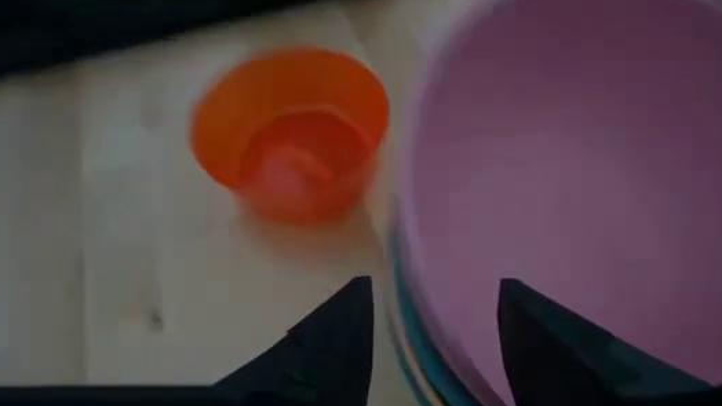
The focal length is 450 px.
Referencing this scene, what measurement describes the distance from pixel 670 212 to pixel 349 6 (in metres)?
0.329

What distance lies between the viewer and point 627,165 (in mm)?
164

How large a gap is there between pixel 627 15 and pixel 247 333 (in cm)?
23.0

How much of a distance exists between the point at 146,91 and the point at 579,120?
32.4 centimetres

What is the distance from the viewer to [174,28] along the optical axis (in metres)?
0.391

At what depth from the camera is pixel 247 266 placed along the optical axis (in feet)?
0.900

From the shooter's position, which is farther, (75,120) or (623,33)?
(75,120)

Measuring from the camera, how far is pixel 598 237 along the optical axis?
160 millimetres

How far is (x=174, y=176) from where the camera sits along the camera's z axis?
1.036 ft

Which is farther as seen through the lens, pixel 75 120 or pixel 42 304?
pixel 75 120

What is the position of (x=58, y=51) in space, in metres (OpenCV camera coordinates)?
(-0.245, -0.122, 0.380)

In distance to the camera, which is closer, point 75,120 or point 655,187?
point 655,187

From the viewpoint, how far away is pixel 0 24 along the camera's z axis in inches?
15.17

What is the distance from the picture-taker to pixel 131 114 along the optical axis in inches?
13.80

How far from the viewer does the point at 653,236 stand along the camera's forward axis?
156 millimetres

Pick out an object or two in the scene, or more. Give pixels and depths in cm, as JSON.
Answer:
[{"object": "pink bowl", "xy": [604, 179], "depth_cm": 16.5}]

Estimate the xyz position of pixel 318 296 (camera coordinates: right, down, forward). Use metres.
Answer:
(-0.024, 0.055, 0.260)

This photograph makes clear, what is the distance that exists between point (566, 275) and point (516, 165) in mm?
44
